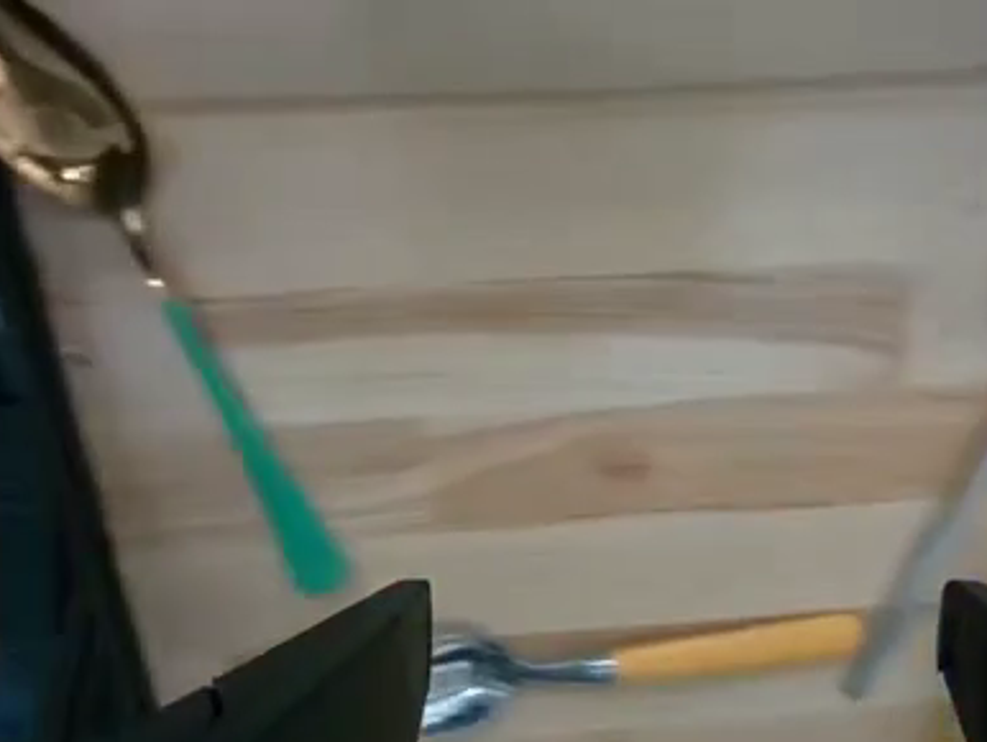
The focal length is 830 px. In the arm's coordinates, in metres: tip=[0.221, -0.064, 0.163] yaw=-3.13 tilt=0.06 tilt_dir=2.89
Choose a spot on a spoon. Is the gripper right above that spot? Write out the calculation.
Spoon: pixel (34, 93)
Going straight down, the gripper lands at: (616, 333)
Offset right in the picture ≈ -0.166 m
Offset up in the picture ≈ 0.074 m
Picture right, in the arm's axes = (cos(yaw), sin(yaw)) = (cos(-3.13), sin(-3.13)) = (-1.000, -0.012)
Picture up, in the arm's axes = (-sin(yaw), cos(yaw)) = (0.012, -1.000)
Move = offset right · picture right + offset up · picture up = -0.166 · (-1.000, -0.012) + 0.074 · (0.012, -1.000) = (0.167, -0.072) m
Goal = tip + move = (0.221, -0.064) + (0.167, -0.072) = (0.388, -0.136) m
Length of the move = √(0.167² + (-0.072)²) = 0.182 m
Lined up (within 0.02 m)? 0.182 ≥ 0.02, so no
